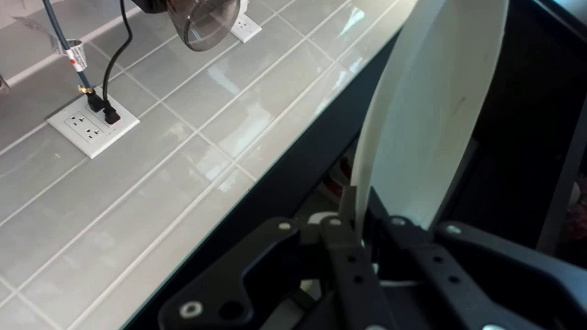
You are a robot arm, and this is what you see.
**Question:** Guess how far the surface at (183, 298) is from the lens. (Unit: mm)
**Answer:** Somewhere near 88 millimetres.

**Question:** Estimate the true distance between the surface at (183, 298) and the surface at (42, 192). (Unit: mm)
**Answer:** They're about 669 millimetres apart.

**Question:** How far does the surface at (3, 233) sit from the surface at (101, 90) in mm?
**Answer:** I'd say 310 millimetres.

